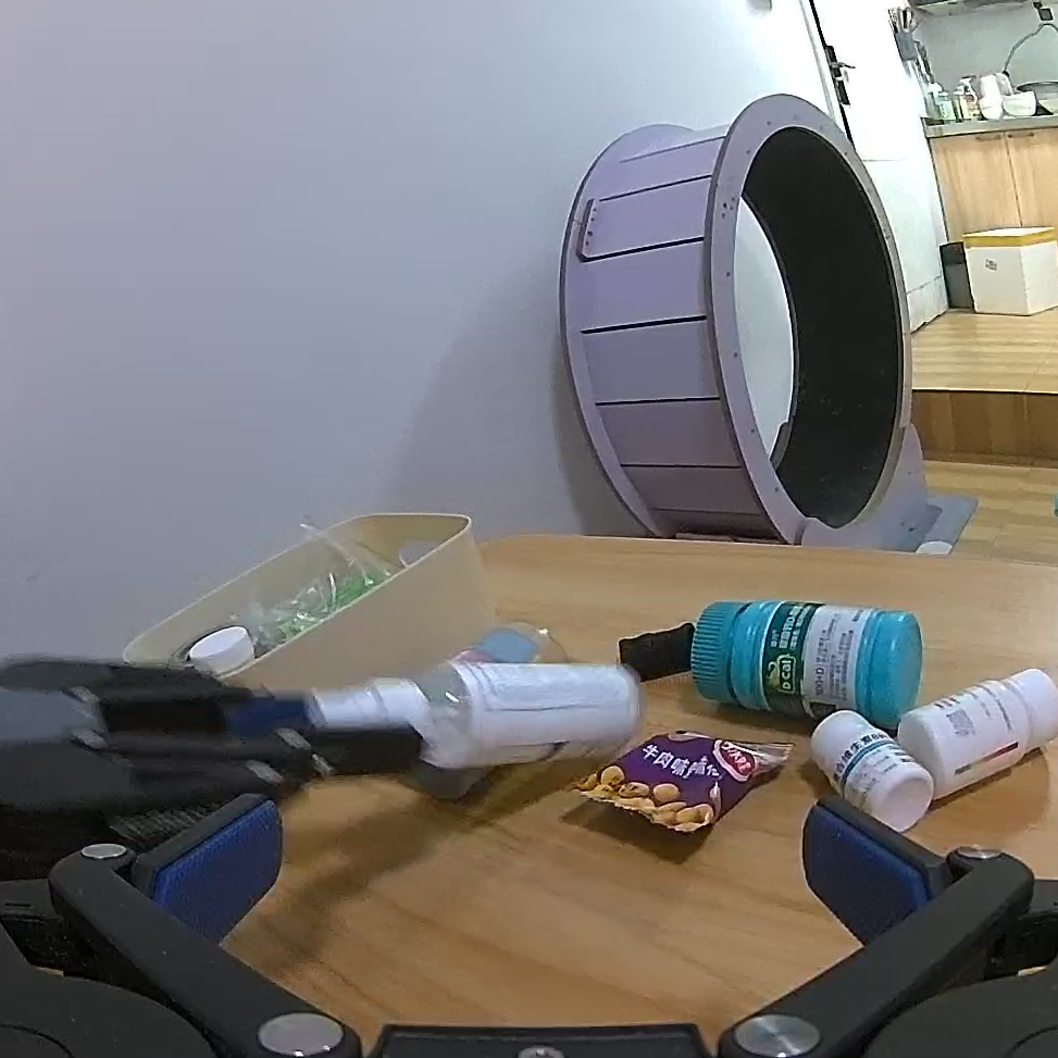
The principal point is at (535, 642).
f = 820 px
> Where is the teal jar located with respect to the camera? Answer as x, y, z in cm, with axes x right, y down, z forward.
(10.0, 1.9, 30.3)
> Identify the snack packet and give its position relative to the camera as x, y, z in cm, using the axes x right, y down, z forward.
(5.3, 6.3, 28.9)
